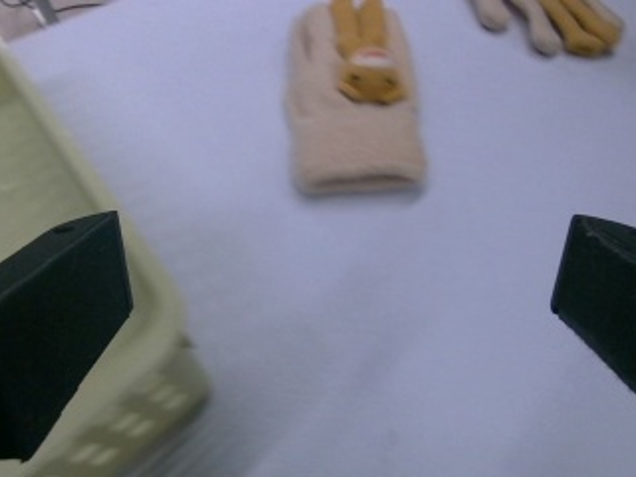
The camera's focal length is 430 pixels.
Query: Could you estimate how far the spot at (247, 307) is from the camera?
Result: around 21.2cm
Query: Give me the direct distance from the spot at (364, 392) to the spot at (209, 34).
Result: around 30.1cm
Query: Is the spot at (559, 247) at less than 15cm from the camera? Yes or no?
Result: no
